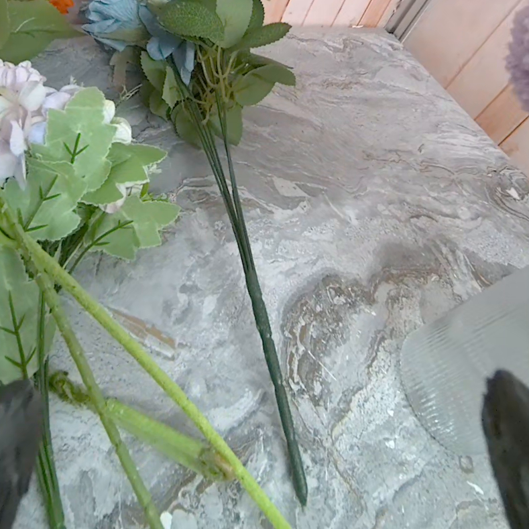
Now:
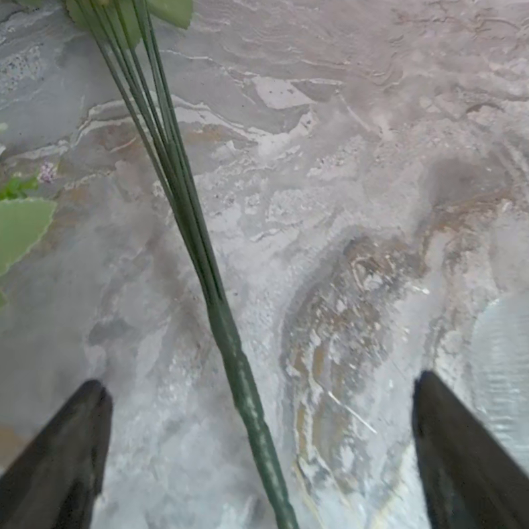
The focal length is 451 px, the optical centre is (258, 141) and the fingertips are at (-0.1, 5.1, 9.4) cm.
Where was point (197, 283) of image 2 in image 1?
[240, 274]
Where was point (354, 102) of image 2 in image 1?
[333, 200]
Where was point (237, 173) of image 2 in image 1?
[260, 226]
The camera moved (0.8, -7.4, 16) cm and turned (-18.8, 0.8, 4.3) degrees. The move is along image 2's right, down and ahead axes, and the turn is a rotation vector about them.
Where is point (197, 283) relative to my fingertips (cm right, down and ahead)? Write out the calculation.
In image 1: (240, 274)
Lens distortion: small
With the camera's turn undone = (240, 274) rotated by (18.8, -0.8, -4.3) degrees = (239, 124)
Parallax in y = 124 − 283 = -159 px
Pixels from centre = 124 − 141 = -17 px
Depth = (focal length × move down − pixels from centre × move ahead) ÷ parallax = (451 × (-7.4) − (-17) × 16) ÷ (-159) = (-3337.4 − (-272)) ÷ (-159) = -3065.4 ÷ (-159) = 19.3 cm
Right of the camera ≈ -2.6 cm
Down from the camera ≈ 5.7 cm
Offset = (right, down, depth) − fingertips = (-2.6, 5.7, 19.3) − (-0.1, 5.1, 9.4) = (-2.5, 0.6, 9.9) cm
Between the fingers? no
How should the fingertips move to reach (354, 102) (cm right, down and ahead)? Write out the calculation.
In image 1: (333, 200)
Lens distortion: small, but non-square pixels can throw off triangulation
Depth by eye ≈ 27.3 cm
Right of the camera ≈ 5.8 cm
Down from the camera ≈ -2.2 cm
Offset = (right, down, depth) − fingertips = (5.8, -2.2, 27.3) − (-0.1, 5.1, 9.4) = (5.9, -7.3, 17.9) cm
Between the fingers? no
